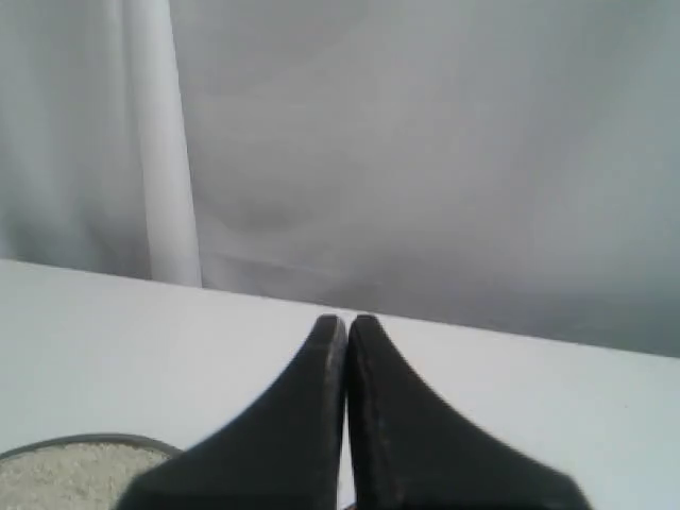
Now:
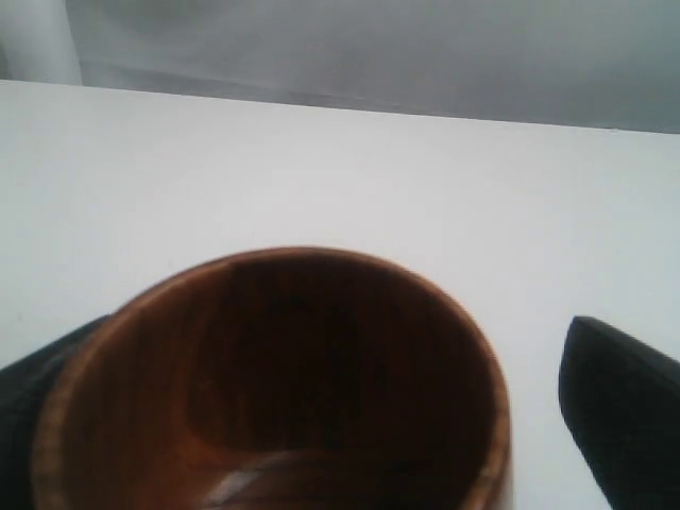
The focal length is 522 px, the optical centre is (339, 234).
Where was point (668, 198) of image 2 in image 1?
[603, 414]
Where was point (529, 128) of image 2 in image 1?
[519, 343]
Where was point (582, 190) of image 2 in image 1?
[548, 405]
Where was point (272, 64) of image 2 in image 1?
[336, 266]
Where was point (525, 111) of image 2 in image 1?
[523, 313]
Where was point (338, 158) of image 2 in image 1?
hidden
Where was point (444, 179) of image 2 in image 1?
[458, 391]
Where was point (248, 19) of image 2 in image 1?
[321, 238]
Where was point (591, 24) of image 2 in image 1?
[563, 261]
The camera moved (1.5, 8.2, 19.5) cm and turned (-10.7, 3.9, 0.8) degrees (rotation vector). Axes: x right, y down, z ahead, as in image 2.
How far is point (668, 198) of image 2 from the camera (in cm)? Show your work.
In image 1: (603, 414)
Lens distortion: small
With the camera's turn undone = (603, 414) rotated by (10.7, -3.9, -0.8) degrees = (551, 304)
Disparity in x = 551 - 668 = -117 px
Pixels from centre = 551 - 339 = 212 px
Depth = (focal length * move right - pixels from centre * move ahead) / disparity = (522 * 1.5 - 212 * 19.5) / (-117) = (783 - 4134) / (-117) = -3351 / (-117) = 28.6 cm
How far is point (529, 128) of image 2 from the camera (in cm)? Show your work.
In image 1: (519, 343)
Lens distortion: small
With the camera's turn undone = (519, 343) rotated by (10.7, -3.9, -0.8) degrees = (478, 241)
Disparity in y = 241 - 128 = 113 px
Pixels from centre = 241 - 234 = 7 px
Depth = (focal length * move down - pixels from centre * move ahead) / disparity = (522 * 8.2 - 7 * 19.5) / 113 = (4280.4 - 136.5) / 113 = 4143.9 / 113 = 36.7 cm
